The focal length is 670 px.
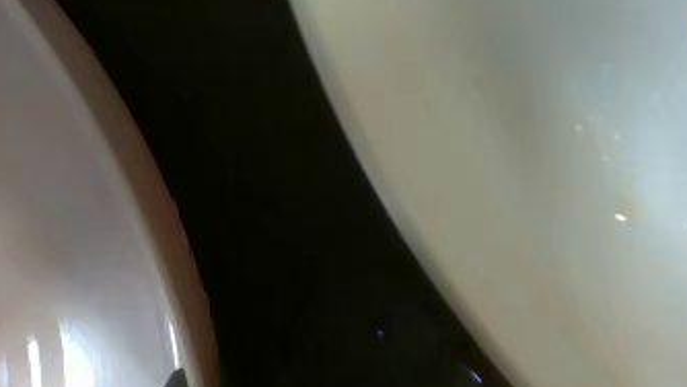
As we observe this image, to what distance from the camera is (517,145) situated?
0.064 metres

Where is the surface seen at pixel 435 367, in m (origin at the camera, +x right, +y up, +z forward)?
(0.011, -0.022, 0.091)

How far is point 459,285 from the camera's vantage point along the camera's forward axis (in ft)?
0.280

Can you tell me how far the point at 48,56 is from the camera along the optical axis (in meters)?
0.085

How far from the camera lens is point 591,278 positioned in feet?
0.222

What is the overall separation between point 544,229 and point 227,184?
41mm

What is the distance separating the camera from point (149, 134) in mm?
89

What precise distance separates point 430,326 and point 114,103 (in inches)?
1.99

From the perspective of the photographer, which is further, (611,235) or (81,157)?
(81,157)

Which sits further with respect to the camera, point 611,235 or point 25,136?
point 25,136

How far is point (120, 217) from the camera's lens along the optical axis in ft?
0.295

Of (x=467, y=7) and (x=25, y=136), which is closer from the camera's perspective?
(x=467, y=7)

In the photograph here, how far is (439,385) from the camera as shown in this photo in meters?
0.092

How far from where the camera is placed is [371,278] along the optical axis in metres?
0.089

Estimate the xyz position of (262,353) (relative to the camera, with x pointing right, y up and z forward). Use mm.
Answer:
(-12, -23, 97)

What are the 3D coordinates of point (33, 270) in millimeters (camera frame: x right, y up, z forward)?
(-48, -12, 98)

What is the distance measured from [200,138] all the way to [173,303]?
0.023 meters

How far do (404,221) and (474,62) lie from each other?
0.027 metres

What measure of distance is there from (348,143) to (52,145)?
0.137 ft

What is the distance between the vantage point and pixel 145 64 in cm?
8.6

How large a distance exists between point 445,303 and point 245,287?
27 millimetres
